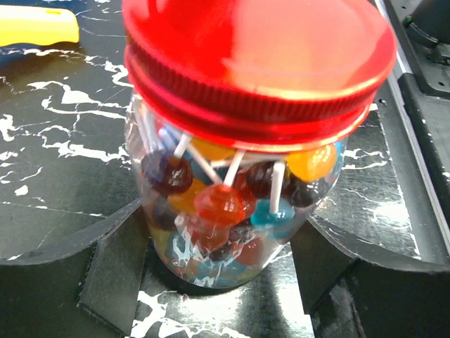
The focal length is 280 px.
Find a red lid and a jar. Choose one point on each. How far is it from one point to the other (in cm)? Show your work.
Red lid: pixel (269, 75), depth ≈ 5.5 cm
Jar: pixel (244, 113), depth ≈ 5.6 cm
Offset in the image plane ≈ 0.9 cm
Depth offset = 5.6 − 5.5 = 0.1 cm
Total distance = √(offset in the image plane² + depth offset²) = √(0.9² + 0.1²) = 0.9 cm
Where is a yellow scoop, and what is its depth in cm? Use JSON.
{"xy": [39, 26], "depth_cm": 20.8}
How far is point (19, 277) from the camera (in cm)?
5.5
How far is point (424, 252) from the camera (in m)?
0.189
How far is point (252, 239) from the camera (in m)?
0.097
